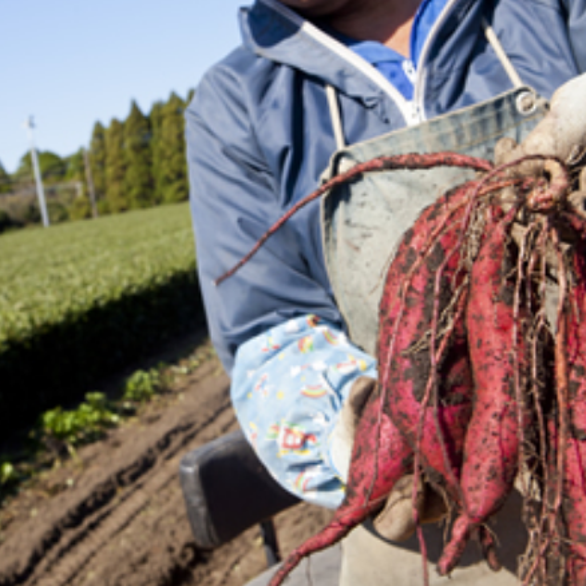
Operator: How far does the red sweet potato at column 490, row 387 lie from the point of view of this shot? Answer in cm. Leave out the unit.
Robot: 61.1
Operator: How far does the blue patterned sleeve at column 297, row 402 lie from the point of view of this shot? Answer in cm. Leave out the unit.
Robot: 65.7
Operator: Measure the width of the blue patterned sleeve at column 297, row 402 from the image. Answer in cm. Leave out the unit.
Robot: 13.5
